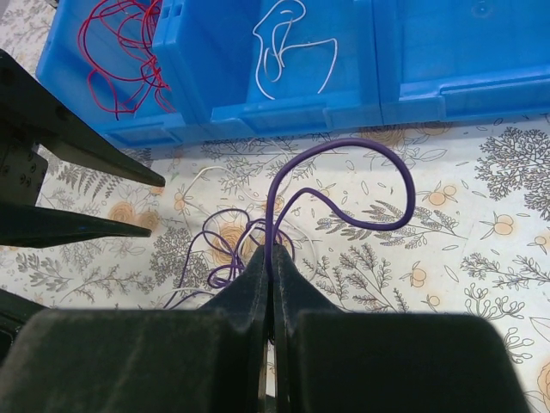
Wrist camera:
(1) Is the surface at x=53, y=144 farther from the camera than the surface at x=477, y=128? Yes or no?
Solution: no
(2) Does the surface at x=165, y=299 or the surface at x=82, y=207 sit farther from the camera?
Solution: the surface at x=82, y=207
(3) Find the real distance, not the image one, between the surface at x=82, y=207 and the surface at x=338, y=231.
Solution: 309 millimetres
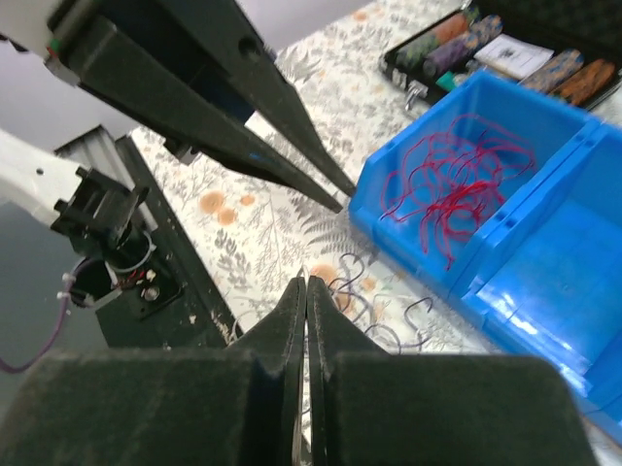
(4) Is the surface at x=481, y=130 farther from the camera than the surface at x=205, y=77? Yes or no?
Solution: yes
(5) Does the surface at x=380, y=34 or the surface at x=488, y=232 sit farther from the camera?
Solution: the surface at x=380, y=34
(6) Find the real distance, not the image one, between the surface at x=205, y=77 and the surface at x=380, y=34.
Solution: 678 millimetres
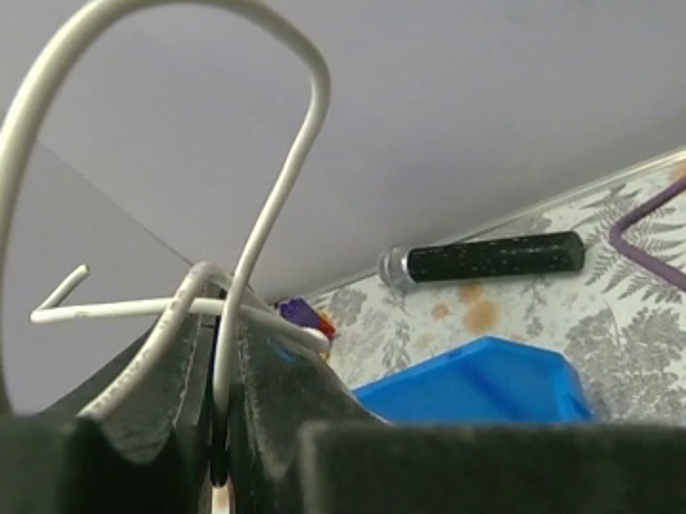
(7) Is the surface at x=648, y=459 farther from the camera than the surface at x=425, y=270? Yes or no?
Solution: no
(8) Does the surface at x=289, y=413 or the surface at x=371, y=396 sit farther from the camera?
Solution: the surface at x=371, y=396
(9) Find the real distance, not the image one, between the surface at x=425, y=270 and the surface at x=648, y=459.
Solution: 822 millimetres
